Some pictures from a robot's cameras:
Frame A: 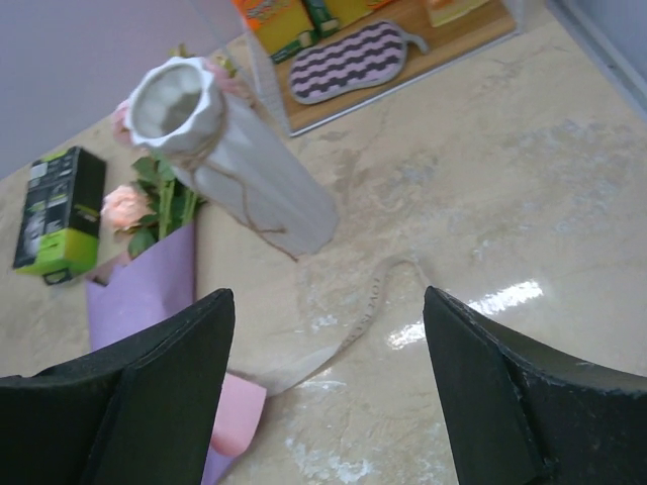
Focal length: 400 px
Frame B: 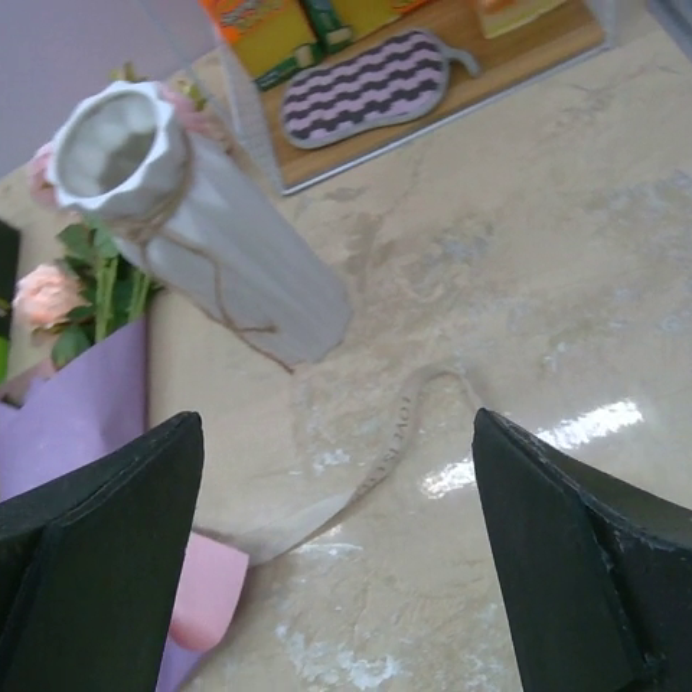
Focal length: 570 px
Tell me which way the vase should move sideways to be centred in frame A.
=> Right
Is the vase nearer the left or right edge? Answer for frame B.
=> Left
